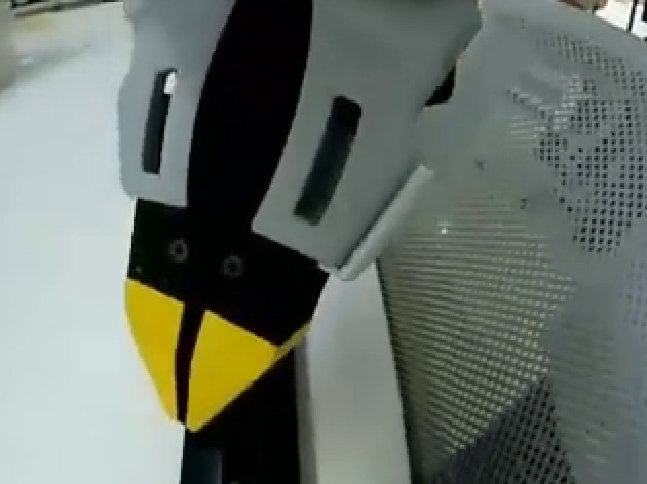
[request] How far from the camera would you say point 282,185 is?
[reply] It's about 8.1 cm away.
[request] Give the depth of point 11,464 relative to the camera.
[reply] 11.0 cm or so.
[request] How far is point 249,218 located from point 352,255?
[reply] Roughly 2.3 cm in a straight line.
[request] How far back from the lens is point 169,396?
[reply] Roughly 10.8 cm from the viewpoint.
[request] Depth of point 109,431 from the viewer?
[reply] 12.9 cm or so.
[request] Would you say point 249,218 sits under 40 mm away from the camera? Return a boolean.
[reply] False
